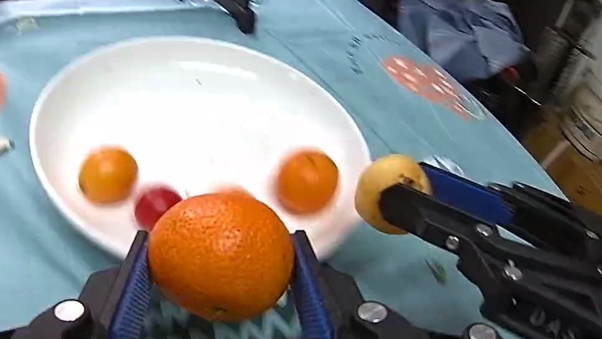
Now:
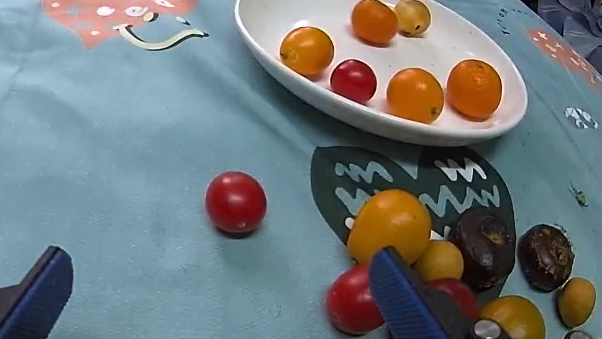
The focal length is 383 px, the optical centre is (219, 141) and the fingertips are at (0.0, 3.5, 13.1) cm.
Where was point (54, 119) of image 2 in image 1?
out of view
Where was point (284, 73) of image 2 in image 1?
[77, 218]
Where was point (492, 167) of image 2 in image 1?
[331, 265]
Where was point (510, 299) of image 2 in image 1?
out of view
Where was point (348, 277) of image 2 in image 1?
out of view
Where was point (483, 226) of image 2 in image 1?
out of view
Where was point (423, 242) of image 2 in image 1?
out of view
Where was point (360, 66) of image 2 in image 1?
[166, 194]
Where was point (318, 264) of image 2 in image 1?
out of view
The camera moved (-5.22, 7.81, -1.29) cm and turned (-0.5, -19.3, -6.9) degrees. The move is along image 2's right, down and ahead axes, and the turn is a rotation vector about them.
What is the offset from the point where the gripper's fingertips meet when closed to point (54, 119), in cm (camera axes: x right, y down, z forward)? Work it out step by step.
Same point in image 1: out of view, so can't triangulate
Depth by eye: about 22.7 cm
Right of the camera: about -10.5 cm
Down from the camera: about -1.4 cm
Offset = (right, down, depth) - fingertips = (-10.5, -1.4, 22.7) - (0.0, 3.5, 13.1) = (-10.5, -4.9, 9.6) cm
Between the fingers? no
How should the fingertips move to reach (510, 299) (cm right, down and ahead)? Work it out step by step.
Same point in image 1: out of view, so can't triangulate
Depth by eye: about 12.3 cm
Right of the camera: about 13.0 cm
Down from the camera: about 7.1 cm
Offset = (right, down, depth) - fingertips = (13.0, 7.1, 12.3) - (0.0, 3.5, 13.1) = (13.0, 3.6, -0.8) cm
Between the fingers? no
